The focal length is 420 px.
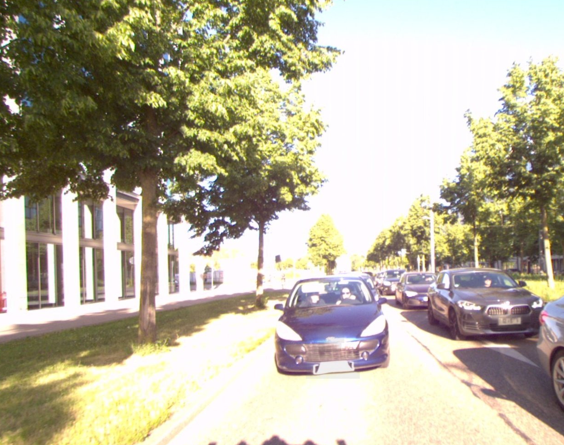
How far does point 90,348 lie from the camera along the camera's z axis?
32.6 feet

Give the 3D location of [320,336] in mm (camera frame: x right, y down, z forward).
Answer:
(560, 1590, 5624)

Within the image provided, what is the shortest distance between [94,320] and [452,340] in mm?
13920

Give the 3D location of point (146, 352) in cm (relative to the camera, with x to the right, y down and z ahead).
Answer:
(-241, 242, 792)

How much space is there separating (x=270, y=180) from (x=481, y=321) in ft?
37.0

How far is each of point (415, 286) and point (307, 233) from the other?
42.1 meters

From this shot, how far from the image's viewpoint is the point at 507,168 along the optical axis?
16426 millimetres

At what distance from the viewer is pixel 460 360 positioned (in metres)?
6.71

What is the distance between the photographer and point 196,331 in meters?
12.0

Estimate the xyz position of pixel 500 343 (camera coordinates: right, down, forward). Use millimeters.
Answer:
(4599, 2510, 7882)

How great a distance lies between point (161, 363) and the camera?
790cm

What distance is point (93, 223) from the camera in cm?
3233

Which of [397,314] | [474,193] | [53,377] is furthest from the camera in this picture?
[474,193]

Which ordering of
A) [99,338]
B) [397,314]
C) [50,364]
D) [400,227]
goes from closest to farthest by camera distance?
[50,364] < [99,338] < [397,314] < [400,227]

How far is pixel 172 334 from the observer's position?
11.6 meters

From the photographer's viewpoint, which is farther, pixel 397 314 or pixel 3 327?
pixel 3 327

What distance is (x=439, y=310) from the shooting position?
30.6ft

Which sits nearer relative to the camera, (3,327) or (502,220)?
(3,327)

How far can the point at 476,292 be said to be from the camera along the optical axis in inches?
334

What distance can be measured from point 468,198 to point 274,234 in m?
16.3

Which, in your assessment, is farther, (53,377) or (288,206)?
(288,206)

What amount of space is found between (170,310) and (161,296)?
13.0 m

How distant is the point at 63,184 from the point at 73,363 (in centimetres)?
346
